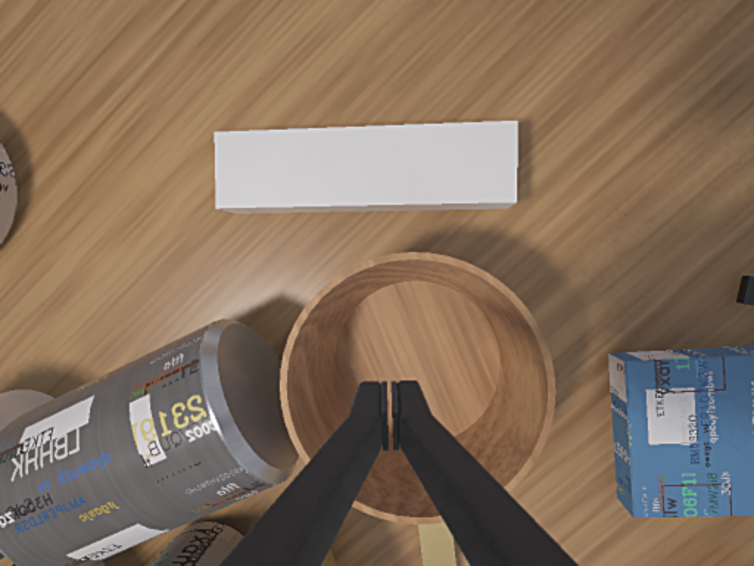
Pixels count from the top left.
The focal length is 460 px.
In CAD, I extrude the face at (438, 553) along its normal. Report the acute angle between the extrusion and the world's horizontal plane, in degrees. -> 90°.
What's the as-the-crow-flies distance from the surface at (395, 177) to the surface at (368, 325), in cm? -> 7.1 cm.
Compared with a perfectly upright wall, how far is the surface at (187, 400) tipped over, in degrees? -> 70°.
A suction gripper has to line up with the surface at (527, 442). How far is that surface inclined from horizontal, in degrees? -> 80°.
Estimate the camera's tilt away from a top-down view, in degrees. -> 6°.
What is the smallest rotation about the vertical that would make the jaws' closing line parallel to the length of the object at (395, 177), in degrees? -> 1°.
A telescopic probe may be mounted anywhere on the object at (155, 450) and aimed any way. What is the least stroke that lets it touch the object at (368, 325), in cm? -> 1.0 cm.
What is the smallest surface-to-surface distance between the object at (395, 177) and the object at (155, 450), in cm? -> 5.1 cm.
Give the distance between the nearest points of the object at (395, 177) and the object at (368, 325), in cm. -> 2.7 cm.
